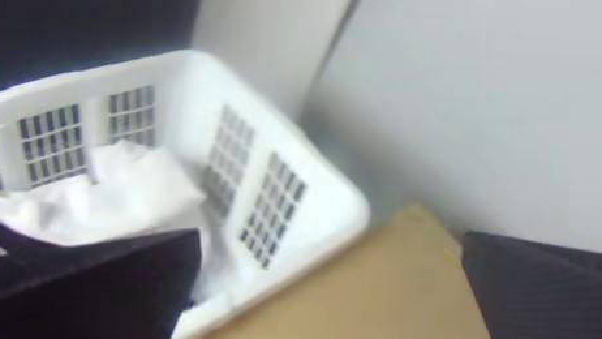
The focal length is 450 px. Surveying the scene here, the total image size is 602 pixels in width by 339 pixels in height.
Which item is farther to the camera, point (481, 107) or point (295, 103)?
point (295, 103)

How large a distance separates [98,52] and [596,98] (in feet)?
4.340

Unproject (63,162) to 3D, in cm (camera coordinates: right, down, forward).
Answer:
(-37.5, -0.4, 64.0)

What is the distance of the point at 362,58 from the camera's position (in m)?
0.903

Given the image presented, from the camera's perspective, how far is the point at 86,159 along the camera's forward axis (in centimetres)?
67.0

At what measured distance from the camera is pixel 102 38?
1251 millimetres

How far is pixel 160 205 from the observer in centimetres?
65.3

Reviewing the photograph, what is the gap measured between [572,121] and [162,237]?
0.692 metres

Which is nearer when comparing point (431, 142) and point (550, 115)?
point (550, 115)

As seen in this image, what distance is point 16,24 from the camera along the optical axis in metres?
1.032

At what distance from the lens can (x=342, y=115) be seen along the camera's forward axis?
3.238ft

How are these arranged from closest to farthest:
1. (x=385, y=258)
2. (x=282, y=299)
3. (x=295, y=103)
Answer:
(x=282, y=299), (x=385, y=258), (x=295, y=103)

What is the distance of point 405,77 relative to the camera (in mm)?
834

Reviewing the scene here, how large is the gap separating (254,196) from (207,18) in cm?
83.7

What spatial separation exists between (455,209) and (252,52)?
0.690m

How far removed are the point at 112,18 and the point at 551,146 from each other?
1.214 metres

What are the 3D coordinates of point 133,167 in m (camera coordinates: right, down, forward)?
(-0.262, 0.000, 0.671)

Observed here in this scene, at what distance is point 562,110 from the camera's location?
2.028 ft

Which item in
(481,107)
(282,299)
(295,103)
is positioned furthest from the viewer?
(295,103)

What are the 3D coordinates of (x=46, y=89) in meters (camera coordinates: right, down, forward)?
(-0.362, -0.105, 0.556)

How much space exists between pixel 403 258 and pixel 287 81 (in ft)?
2.217

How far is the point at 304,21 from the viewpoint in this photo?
100.8cm

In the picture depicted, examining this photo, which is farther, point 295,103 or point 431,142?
point 295,103
